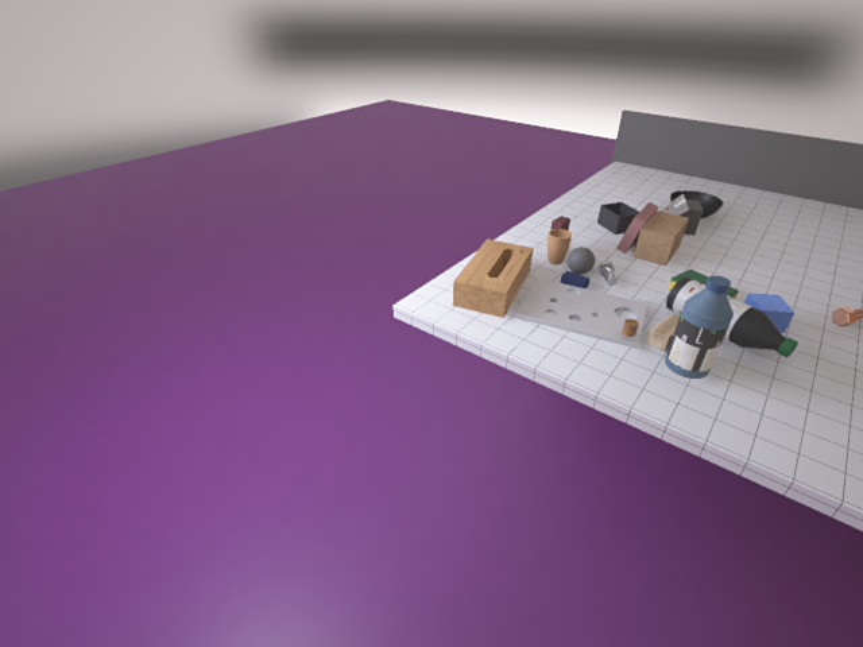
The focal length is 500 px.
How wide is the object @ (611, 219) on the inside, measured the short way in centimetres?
roughly 6.1 centimeters

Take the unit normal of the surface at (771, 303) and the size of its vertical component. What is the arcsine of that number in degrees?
roughly 89°

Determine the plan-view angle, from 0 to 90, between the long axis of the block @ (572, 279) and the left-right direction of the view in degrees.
roughly 40°

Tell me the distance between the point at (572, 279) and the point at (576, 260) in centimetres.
roughly 4.6 centimeters

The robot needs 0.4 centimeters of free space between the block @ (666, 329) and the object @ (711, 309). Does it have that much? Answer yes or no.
yes

